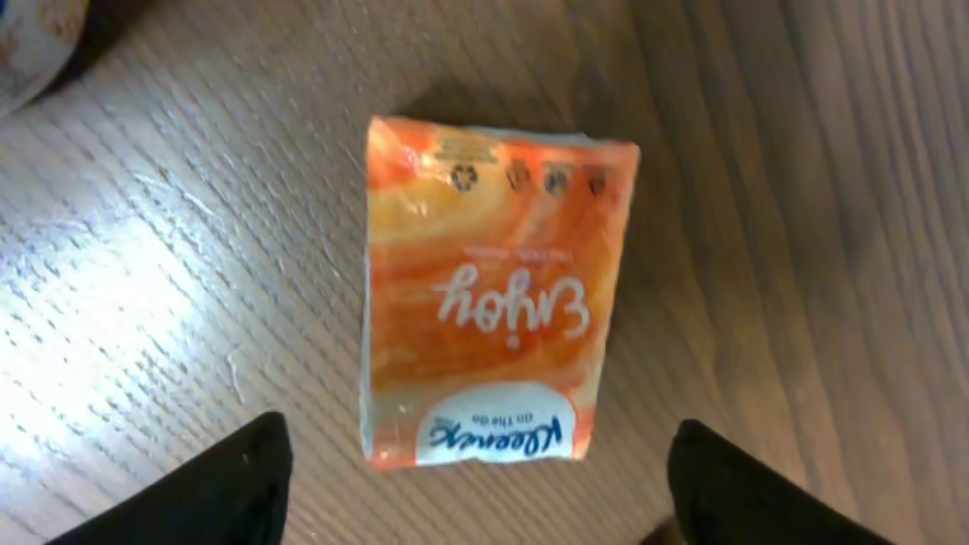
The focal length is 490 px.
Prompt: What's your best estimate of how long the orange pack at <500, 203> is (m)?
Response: 0.068 meters

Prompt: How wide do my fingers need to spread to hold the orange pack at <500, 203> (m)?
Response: 0.048 meters

